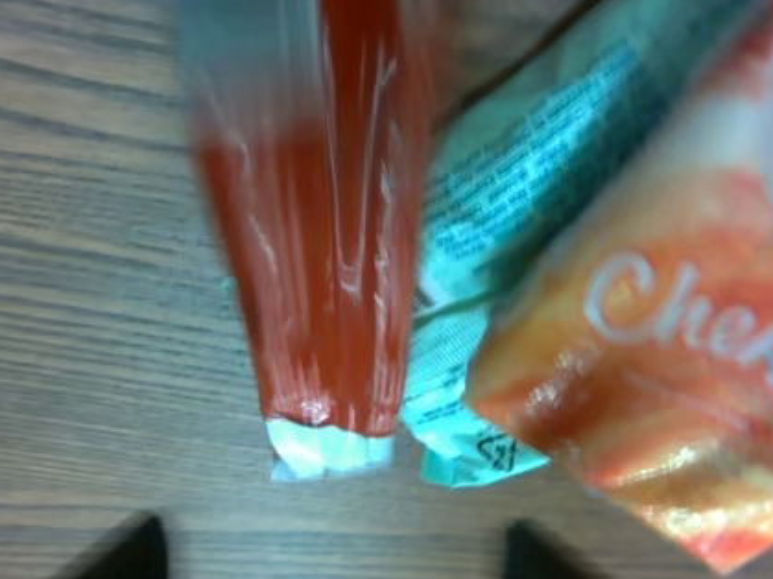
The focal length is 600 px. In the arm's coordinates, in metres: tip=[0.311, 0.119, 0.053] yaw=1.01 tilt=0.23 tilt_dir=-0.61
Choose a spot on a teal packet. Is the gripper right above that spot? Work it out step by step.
Teal packet: pixel (545, 141)
Spot straight below the gripper: (345, 319)
Offset right in the picture ≈ 0.030 m
Offset up in the picture ≈ 0.052 m
Picture right, in the arm's axes = (cos(yaw), sin(yaw)) = (cos(1.01), sin(1.01)) = (0.532, 0.847)
Picture up, in the arm's axes = (-sin(yaw), cos(yaw)) = (-0.847, 0.532)
Move = offset right * picture right + offset up * picture up = 0.030 * (0.532, 0.847) + 0.052 * (-0.847, 0.532) = (-0.028, 0.053) m
New position = tip + move = (0.311, 0.119) + (-0.028, 0.053) = (0.283, 0.172) m
Length of the move = sqrt((-0.028)^2 + 0.053^2) = 0.060 m
Lined up (within 0.02 m)? 0.060 >= 0.02, so no
